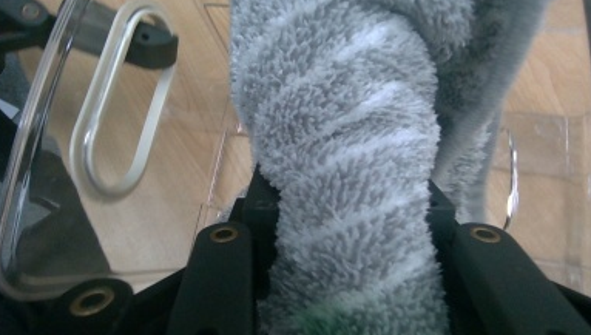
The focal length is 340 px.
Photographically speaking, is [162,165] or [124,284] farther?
[162,165]

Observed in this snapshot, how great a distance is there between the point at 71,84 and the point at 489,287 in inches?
12.52

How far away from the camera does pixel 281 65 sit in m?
0.075

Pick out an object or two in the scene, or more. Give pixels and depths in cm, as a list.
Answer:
- towel (347, 115): 7.2 cm

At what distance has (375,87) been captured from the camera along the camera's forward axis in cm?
7.2

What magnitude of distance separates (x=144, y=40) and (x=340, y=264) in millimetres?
114

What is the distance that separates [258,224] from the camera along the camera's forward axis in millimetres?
77

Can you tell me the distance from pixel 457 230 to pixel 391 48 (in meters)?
0.043

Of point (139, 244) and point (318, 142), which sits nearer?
point (318, 142)

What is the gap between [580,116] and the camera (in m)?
0.221

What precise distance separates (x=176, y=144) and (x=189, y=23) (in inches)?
4.12

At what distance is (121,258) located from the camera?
23.2cm

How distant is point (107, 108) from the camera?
0.263 m

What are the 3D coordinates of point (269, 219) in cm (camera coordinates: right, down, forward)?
(-0.6, 1.2, 7.7)

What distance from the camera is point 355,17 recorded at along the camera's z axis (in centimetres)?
7.2

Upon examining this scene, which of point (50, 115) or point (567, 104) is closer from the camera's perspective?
point (567, 104)

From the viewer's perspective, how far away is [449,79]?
86 millimetres

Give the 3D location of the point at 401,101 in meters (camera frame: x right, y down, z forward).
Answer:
(0.023, -0.015, 0.073)
